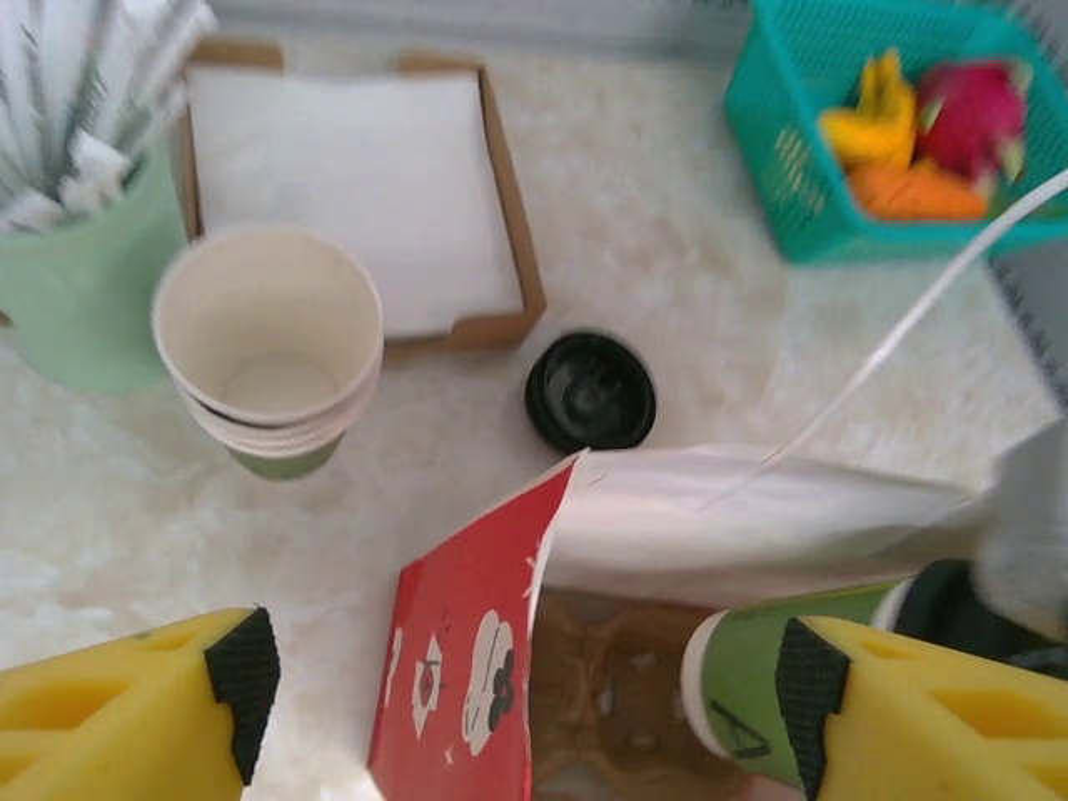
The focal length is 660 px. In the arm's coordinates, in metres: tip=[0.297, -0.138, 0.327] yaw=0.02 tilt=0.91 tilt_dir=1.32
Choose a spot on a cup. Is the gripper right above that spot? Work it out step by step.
Cup: at (264, 312)
Going straight down, the gripper lands at: (342, 677)
Gap right in the image: about -0.065 m
Gap up in the image: about 0.165 m
Image right, in the arm's axes = (cos(yaw), sin(yaw)) = (cos(0.02), sin(0.02)) = (1.000, 0.020)
Image up, in the arm's axes = (-sin(yaw), cos(yaw)) = (-0.020, 1.000)
Move = gap right * image right + gap up * image up = -0.065 * (1.000, 0.020) + 0.165 * (-0.020, 1.000) = (-0.068, 0.164) m
Goal = tip + move = (0.297, -0.138) + (-0.068, 0.164) = (0.229, 0.026) m
Length of the move = sqrt((-0.068)^2 + 0.164^2) = 0.178 m
Lined up (within 0.02 m)? 0.178 >= 0.02, so no
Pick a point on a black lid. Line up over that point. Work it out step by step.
Black lid: at (591, 399)
Going straight down, the gripper lands at: (342, 677)
Gap right in the image: about 0.145 m
Gap up in the image: about 0.180 m
Image right, in the arm's axes = (cos(yaw), sin(yaw)) = (cos(0.02), sin(0.02)) = (1.000, 0.020)
Image up, in the arm's axes = (-sin(yaw), cos(yaw)) = (-0.020, 1.000)
Move = gap right * image right + gap up * image up = 0.145 * (1.000, 0.020) + 0.180 * (-0.020, 1.000) = (0.141, 0.183) m
Goal = tip + move = (0.297, -0.138) + (0.141, 0.183) = (0.438, 0.045) m
Length of the move = sqrt(0.141^2 + 0.183^2) = 0.231 m
Lined up before the move (within 0.02 m)? 0.231 >= 0.02, so no
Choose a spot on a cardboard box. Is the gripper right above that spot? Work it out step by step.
Cardboard box: at (491, 329)
Going straight down, the gripper lands at: (342, 677)
Gap right in the image: about 0.068 m
Gap up in the image: about 0.214 m
Image right, in the arm's axes = (cos(yaw), sin(yaw)) = (cos(0.02), sin(0.02)) = (1.000, 0.020)
Image up, in the arm's axes = (-sin(yaw), cos(yaw)) = (-0.020, 1.000)
Move = gap right * image right + gap up * image up = 0.068 * (1.000, 0.020) + 0.214 * (-0.020, 1.000) = (0.064, 0.215) m
Goal = tip + move = (0.297, -0.138) + (0.064, 0.215) = (0.361, 0.077) m
Length of the move = sqrt(0.064^2 + 0.215^2) = 0.224 m
Lined up (within 0.02 m)? 0.224 >= 0.02, so no
